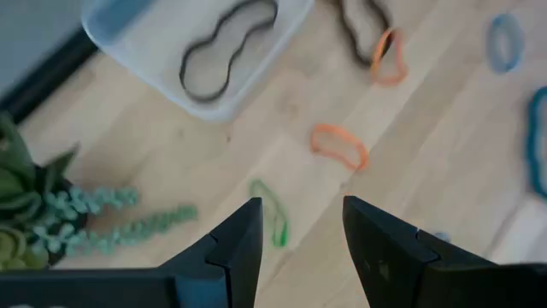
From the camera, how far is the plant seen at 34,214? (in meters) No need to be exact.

Maybe 0.21 meters.

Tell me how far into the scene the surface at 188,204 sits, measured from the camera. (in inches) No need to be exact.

Close to 12 inches.

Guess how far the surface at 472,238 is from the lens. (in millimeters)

Roughly 332 millimeters.

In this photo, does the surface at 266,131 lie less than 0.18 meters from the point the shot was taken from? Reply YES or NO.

NO

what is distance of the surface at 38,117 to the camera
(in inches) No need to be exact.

Depth: 11 inches.

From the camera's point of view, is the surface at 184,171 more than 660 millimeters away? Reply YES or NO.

NO

